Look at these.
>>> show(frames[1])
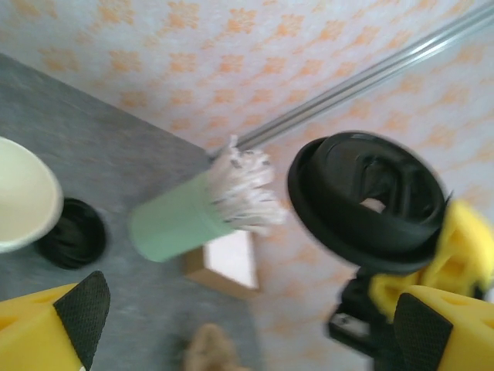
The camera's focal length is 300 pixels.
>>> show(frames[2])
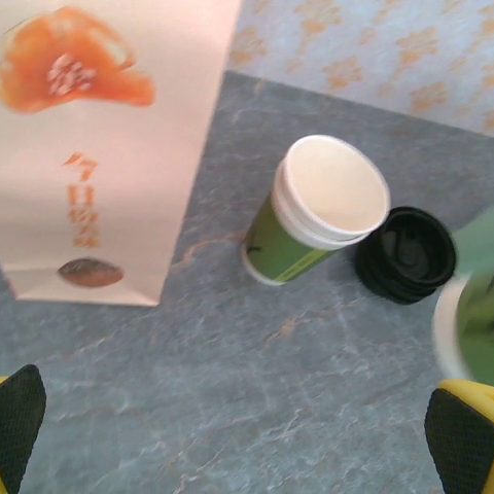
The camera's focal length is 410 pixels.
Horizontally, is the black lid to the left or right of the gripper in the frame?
right
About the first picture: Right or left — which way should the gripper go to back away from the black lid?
right
